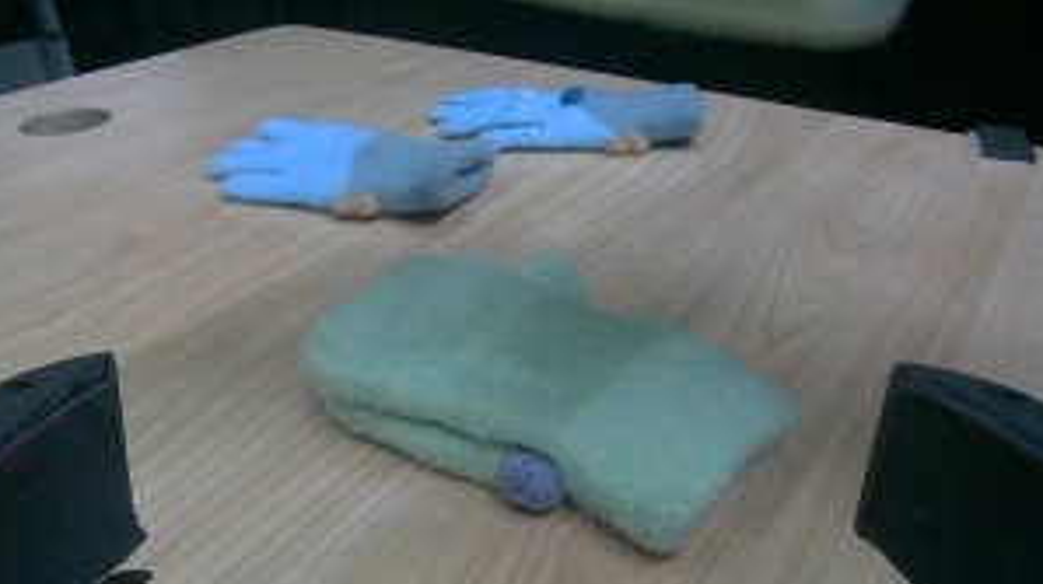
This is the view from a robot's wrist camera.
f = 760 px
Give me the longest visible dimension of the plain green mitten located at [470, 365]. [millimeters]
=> Roughly 106 millimeters.
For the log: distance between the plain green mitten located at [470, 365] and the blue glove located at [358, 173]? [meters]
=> Roughly 0.159 meters.
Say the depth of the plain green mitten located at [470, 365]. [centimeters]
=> Roughly 18.9 centimeters.
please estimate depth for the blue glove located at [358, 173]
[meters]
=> Roughly 0.320 meters.
